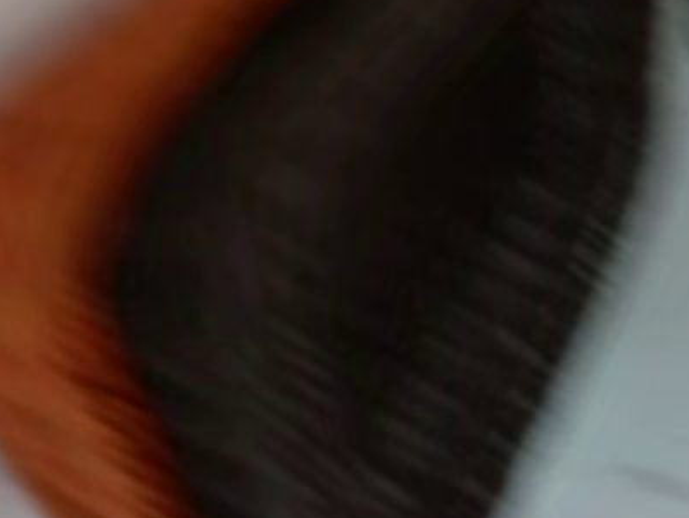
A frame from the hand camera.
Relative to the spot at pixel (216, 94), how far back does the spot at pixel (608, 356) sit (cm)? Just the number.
56.3
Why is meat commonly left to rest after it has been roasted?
Resting helps the meat retain its juices when it is carved.
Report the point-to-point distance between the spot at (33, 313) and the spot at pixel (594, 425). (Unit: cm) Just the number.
60.1
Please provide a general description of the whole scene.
The photo is a very blurry close view dominated by a broad black area with fine, pale streaks across it. An orange band borders it on the left, and a pale bluish-grey area lies to the right. The objects cannot be identified with confidence.
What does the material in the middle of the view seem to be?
It seems to be something fibrous or fur-like, although the blur makes this uncertain.
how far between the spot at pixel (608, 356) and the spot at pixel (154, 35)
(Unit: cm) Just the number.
62.1
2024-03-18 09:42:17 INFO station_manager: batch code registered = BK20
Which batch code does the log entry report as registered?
The log entry reports the batch code BK20.
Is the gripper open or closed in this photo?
This cannot be determined.
